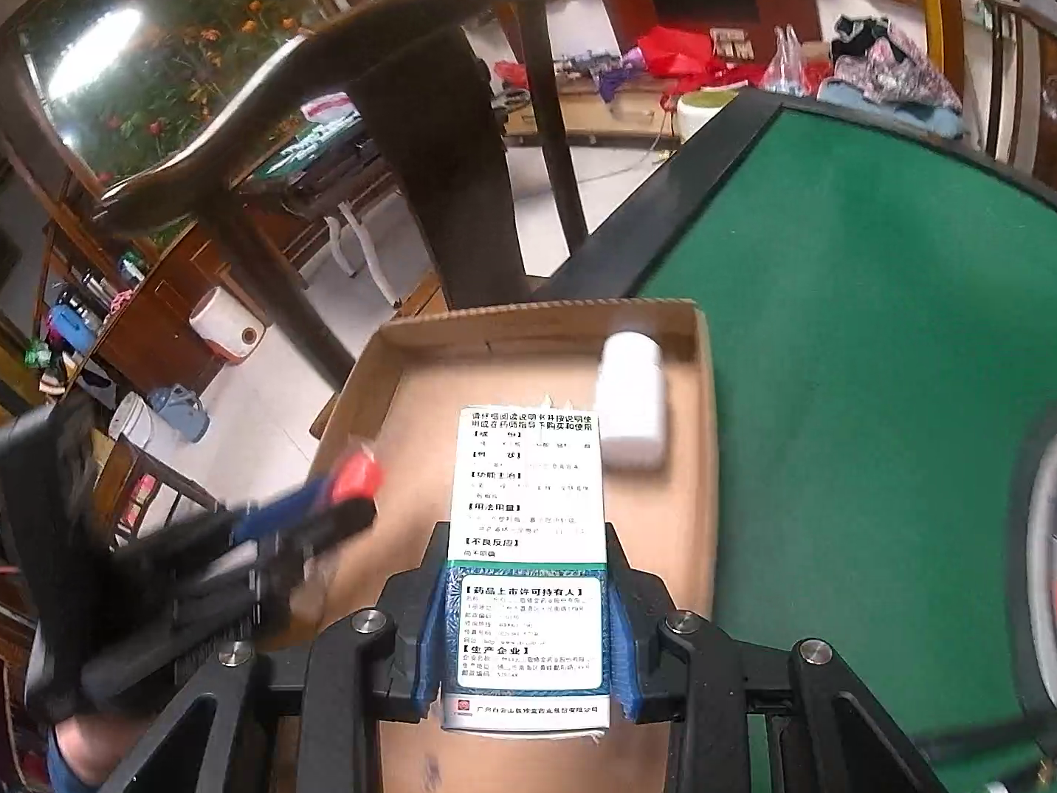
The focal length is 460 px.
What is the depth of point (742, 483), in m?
0.199
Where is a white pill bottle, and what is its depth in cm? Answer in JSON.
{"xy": [634, 399], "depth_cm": 19.7}
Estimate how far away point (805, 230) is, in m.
0.268
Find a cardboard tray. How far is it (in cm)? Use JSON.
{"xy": [409, 381], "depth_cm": 30.0}
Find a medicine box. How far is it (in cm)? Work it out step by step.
Pixel: (531, 499)
Edges: (448, 568), (605, 568)
Apparent size = 605 − 448 = 157 px
Physical size ≈ 3.5 cm
Distance = focal length × physical size / apparent size = 460 × 3.5 / 157 = 10.3 cm
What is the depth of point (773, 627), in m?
0.158
